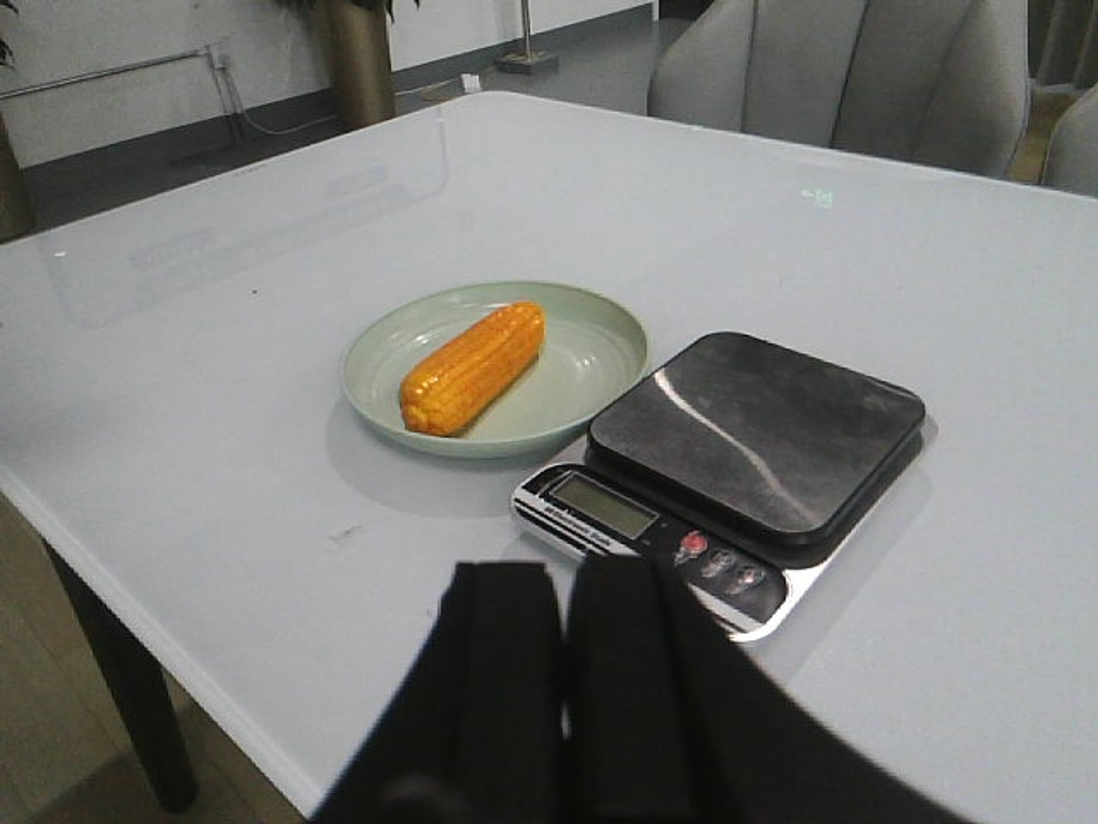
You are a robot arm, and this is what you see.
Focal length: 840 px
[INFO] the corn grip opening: 44 mm.
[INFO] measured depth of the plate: 571 mm.
